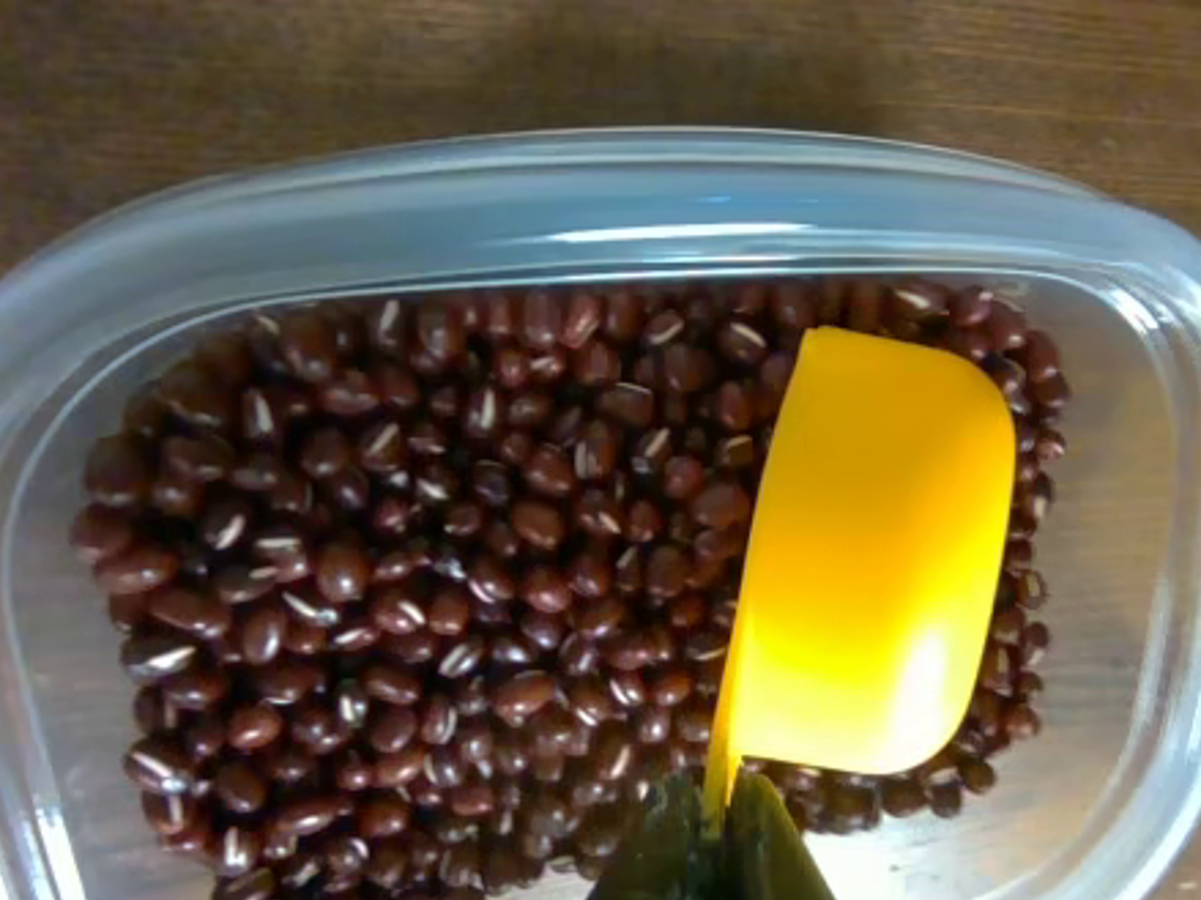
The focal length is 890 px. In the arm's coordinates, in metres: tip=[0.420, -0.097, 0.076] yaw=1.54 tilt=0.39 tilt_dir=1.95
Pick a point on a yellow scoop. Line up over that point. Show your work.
Yellow scoop: at (874, 559)
Going straight down, the gripper lands at: (632, 668)
Gap right in the picture ≈ 0.021 m
Gap up in the picture ≈ 0.024 m
Picture right, in the arm's axes = (cos(yaw), sin(yaw)) = (cos(1.54), sin(1.54)) = (0.031, 1.000)
Picture up, in the arm's axes = (-sin(yaw), cos(yaw)) = (-1.000, 0.031)
Move = gap right * picture right + gap up * picture up = 0.021 * (0.031, 1.000) + 0.024 * (-1.000, 0.031) = (-0.023, 0.022) m
Goal = tip + move = (0.420, -0.097) + (-0.023, 0.022) = (0.397, -0.075) m
Distance to move = sqrt((-0.023)^2 + 0.022^2) = 0.032 m
Lined up already (within 0.02 m)? 0.032 >= 0.02, so no
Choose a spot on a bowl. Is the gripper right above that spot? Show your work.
Bowl: at (47, 893)
Going straight down, the gripper lands at: (632, 668)
Gap right in the picture ≈ -0.067 m
Gap up in the picture ≈ -0.004 m
Picture right, in the arm's axes = (cos(yaw), sin(yaw)) = (cos(1.54), sin(1.54)) = (0.031, 1.000)
Picture up, in the arm's axes = (-sin(yaw), cos(yaw)) = (-1.000, 0.031)
Move = gap right * picture right + gap up * picture up = -0.067 * (0.031, 1.000) + (-0.004) * (-1.000, 0.031) = (0.002, -0.067) m
Goal = tip + move = (0.420, -0.097) + (0.002, -0.067) = (0.422, -0.164) m
Distance to move = sqrt(0.002^2 + (-0.067)^2) = 0.067 m
Lined up (within 0.02 m)? 0.067 >= 0.02, so no
